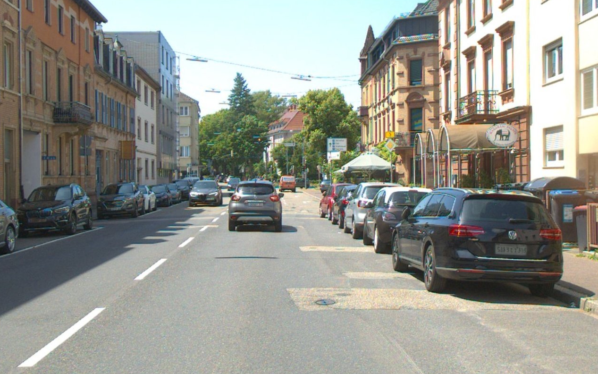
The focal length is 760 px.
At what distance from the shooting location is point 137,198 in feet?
118

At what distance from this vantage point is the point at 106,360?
6740mm

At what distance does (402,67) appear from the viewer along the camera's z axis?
56.0 meters

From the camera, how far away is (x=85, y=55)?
42.7m

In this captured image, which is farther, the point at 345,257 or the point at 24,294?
the point at 345,257

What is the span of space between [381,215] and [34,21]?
21834mm

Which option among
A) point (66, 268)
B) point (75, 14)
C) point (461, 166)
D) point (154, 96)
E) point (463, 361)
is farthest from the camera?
point (154, 96)

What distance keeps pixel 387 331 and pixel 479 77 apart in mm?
27954

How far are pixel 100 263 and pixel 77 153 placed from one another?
90.7 feet

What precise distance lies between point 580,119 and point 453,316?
52.1 ft

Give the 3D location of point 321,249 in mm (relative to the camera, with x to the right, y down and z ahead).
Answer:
(521, 1408, 18157)

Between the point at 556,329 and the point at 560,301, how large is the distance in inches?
96.5

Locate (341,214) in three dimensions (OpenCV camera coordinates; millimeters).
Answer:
(1466, 905, 26242)

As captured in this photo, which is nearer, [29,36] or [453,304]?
[453,304]

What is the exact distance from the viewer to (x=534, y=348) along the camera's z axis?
7.34 metres

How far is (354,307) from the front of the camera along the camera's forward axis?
31.1ft

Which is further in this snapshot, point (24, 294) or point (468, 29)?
point (468, 29)

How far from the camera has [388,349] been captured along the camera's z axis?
713 cm

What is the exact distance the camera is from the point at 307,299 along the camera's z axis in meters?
10.2

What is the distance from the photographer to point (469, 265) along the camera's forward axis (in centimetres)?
1019

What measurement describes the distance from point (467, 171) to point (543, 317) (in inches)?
1107

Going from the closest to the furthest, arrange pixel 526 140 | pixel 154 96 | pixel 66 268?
1. pixel 66 268
2. pixel 526 140
3. pixel 154 96

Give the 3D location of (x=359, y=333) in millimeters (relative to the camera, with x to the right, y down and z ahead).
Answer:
(627, 1448, 7942)
